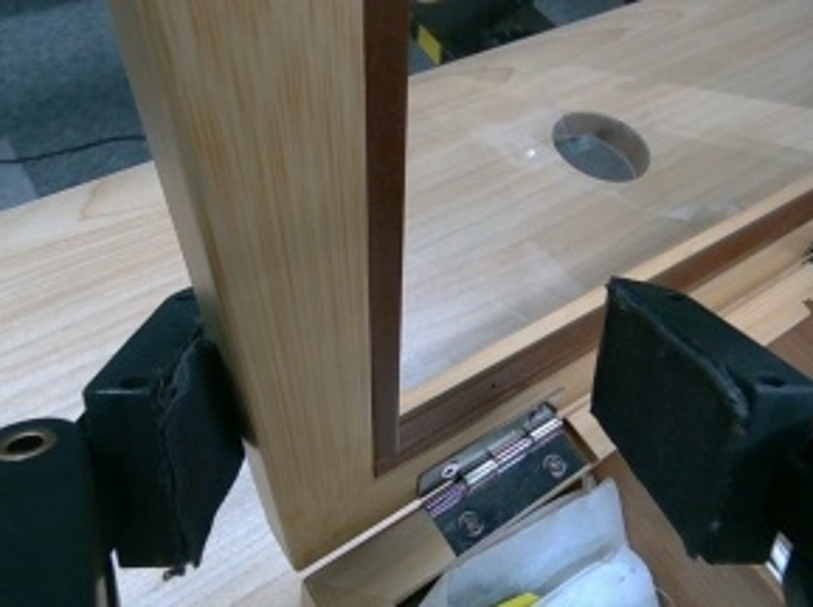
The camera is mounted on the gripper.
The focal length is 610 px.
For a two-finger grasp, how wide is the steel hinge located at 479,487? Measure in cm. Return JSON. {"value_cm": 1.7}
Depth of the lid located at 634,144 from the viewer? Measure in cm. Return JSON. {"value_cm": 30.9}
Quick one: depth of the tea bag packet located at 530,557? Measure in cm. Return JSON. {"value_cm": 14.2}
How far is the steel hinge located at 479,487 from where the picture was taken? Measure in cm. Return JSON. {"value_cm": 12.6}
